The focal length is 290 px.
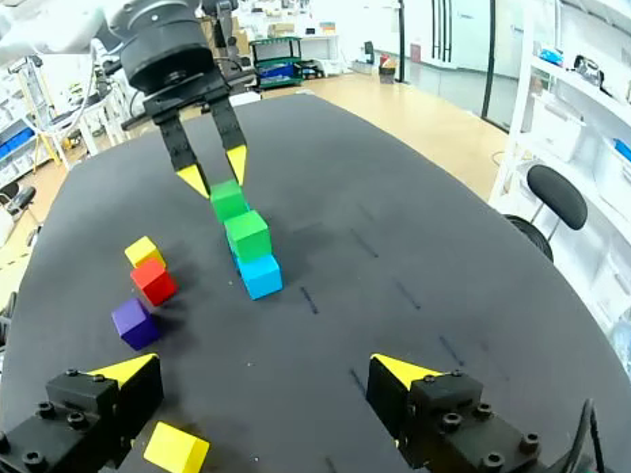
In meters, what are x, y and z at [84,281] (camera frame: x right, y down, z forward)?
(-0.275, 0.050, 0.261)

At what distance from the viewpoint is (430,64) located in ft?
10.770

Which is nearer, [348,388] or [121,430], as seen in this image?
[121,430]

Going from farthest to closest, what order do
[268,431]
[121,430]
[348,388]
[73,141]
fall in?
[73,141] → [348,388] → [268,431] → [121,430]

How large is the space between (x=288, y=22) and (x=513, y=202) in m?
3.883

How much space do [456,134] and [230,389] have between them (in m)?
2.890

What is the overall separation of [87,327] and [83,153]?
3563mm

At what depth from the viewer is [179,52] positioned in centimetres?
14.7

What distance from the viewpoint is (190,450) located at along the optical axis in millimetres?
127

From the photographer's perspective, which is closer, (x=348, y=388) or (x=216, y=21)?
(x=348, y=388)

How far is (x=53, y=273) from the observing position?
0.267m

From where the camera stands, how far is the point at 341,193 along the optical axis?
0.369 m

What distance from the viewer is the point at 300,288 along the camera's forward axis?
260mm

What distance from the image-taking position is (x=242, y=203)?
0.255 metres

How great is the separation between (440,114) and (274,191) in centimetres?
316.3

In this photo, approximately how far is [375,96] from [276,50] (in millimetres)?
1629

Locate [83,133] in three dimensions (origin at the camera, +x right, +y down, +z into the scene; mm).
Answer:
(-2028, -1003, 1836)

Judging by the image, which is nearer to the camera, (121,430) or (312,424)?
(121,430)

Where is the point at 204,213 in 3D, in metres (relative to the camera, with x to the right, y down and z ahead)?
(-0.141, -0.031, 0.346)

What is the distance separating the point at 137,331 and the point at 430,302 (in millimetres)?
260

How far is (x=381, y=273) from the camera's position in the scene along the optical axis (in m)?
0.272

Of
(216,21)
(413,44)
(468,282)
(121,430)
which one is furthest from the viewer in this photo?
(413,44)

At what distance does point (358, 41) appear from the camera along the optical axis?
406.8cm
